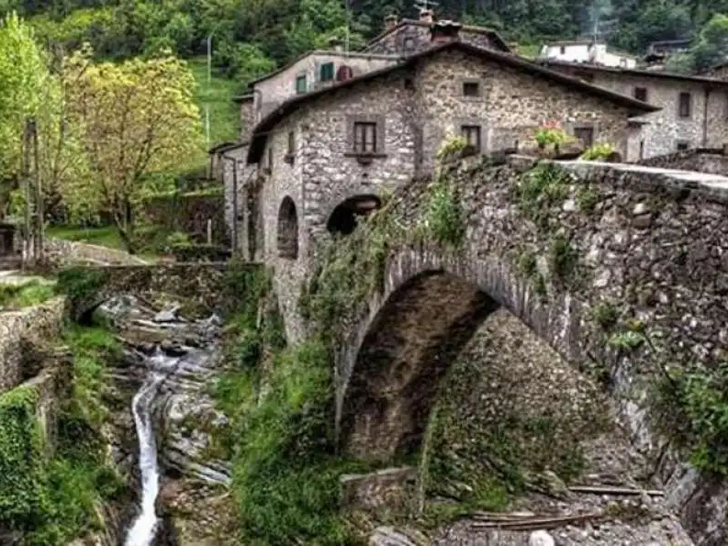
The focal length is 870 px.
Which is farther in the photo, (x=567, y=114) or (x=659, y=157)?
(x=567, y=114)

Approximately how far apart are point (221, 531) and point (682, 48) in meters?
65.4

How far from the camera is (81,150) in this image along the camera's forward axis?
1418 inches

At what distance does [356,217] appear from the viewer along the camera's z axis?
16735 mm

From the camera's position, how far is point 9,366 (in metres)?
18.5

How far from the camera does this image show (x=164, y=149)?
125 feet

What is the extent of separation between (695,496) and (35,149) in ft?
86.0

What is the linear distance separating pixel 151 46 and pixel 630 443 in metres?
75.2

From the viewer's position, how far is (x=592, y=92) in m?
22.2

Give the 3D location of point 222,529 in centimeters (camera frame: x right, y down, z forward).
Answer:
(-268, 487, 1644)

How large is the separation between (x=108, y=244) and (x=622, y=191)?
38.3 metres

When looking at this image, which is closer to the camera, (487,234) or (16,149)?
(487,234)

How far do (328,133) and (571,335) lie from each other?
13.7 meters

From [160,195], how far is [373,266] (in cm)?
3346

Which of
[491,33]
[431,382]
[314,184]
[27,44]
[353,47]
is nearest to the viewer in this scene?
[431,382]

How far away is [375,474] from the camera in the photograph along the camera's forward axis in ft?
54.6

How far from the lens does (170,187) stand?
152 feet

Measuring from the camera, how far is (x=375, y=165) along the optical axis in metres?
21.0

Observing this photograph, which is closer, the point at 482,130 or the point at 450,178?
the point at 450,178

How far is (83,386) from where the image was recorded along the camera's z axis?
2100cm

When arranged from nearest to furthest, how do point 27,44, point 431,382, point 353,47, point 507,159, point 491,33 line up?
point 507,159
point 431,382
point 27,44
point 491,33
point 353,47

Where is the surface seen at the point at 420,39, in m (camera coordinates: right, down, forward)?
(2.21, -9.19, 34.18)

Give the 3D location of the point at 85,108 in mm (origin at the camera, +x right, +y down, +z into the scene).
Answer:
(-11962, -7066, 37332)
